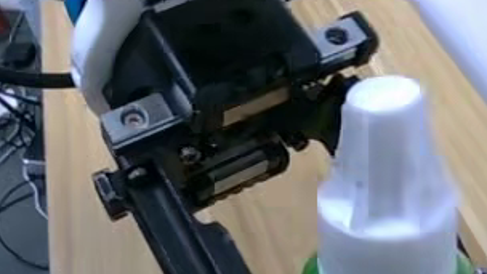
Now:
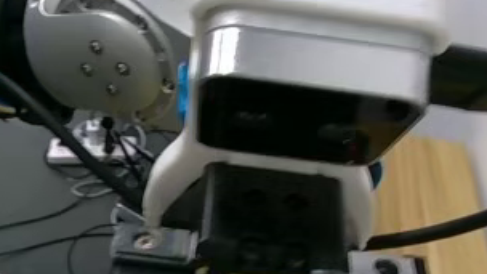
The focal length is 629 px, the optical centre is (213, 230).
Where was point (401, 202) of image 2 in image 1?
out of view
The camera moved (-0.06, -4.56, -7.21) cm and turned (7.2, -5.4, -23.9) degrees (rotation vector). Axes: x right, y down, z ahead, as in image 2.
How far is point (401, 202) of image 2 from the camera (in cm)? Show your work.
In image 1: out of view, so can't triangulate
Depth by eye ~ 58.8 cm
